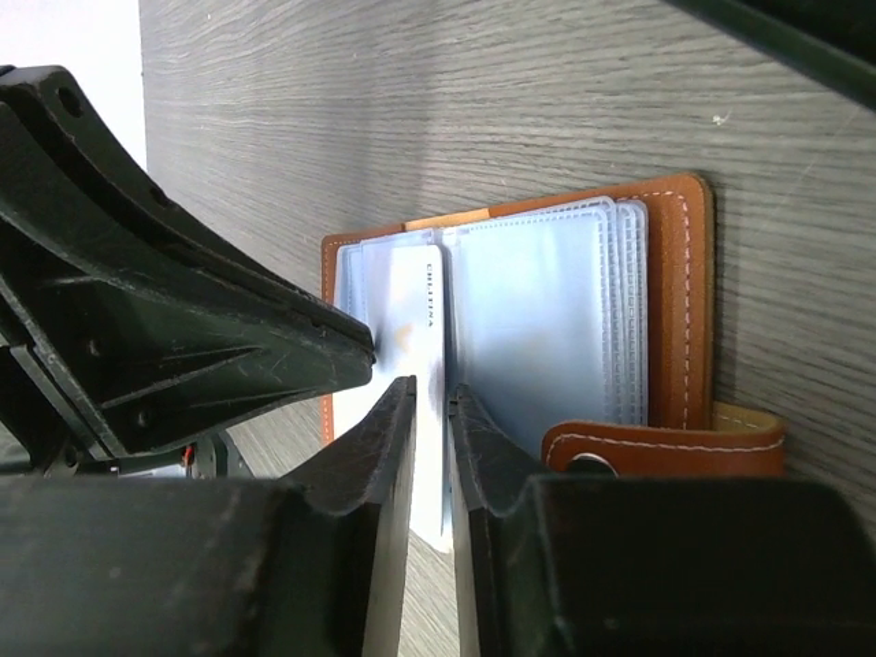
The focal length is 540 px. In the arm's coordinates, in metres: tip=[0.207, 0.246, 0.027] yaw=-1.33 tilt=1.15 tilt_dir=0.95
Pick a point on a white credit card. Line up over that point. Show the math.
White credit card: at (393, 293)
Going straight down, the gripper lands at: (472, 386)
Gap right in the image ≈ -0.030 m
Gap up in the image ≈ 0.026 m
Image right, in the arm's axes = (cos(yaw), sin(yaw)) = (cos(-1.33), sin(-1.33)) = (0.238, -0.971)
Image up, in the arm's axes = (-sin(yaw), cos(yaw)) = (0.971, 0.238)
Move = gap right × image right + gap up × image up = -0.030 × (0.238, -0.971) + 0.026 × (0.971, 0.238) = (0.018, 0.035) m
Goal = tip + move = (0.207, 0.246) + (0.018, 0.035) = (0.225, 0.281) m
Distance to move = √(0.018² + 0.035²) = 0.039 m
Lined up already (within 0.02 m)? 0.039 ≥ 0.02, so no
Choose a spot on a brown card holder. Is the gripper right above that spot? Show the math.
Brown card holder: at (691, 437)
Going straight down, the gripper lands at: (472, 386)
Gap right in the image ≈ 0.075 m
Gap up in the image ≈ 0.006 m (as if seen from straight overhead; perspective puts the point's pixel below the landing spot)
Image right, in the arm's axes = (cos(yaw), sin(yaw)) = (cos(-1.33), sin(-1.33)) = (0.238, -0.971)
Image up, in the arm's axes = (-sin(yaw), cos(yaw)) = (0.971, 0.238)
Move = gap right × image right + gap up × image up = 0.075 × (0.238, -0.971) + 0.006 × (0.971, 0.238) = (0.024, -0.071) m
Goal = tip + move = (0.207, 0.246) + (0.024, -0.071) = (0.231, 0.175) m
Distance to move = √(0.024² + (-0.071)²) = 0.075 m
Lined up (within 0.02 m)? 0.075 ≥ 0.02, so no
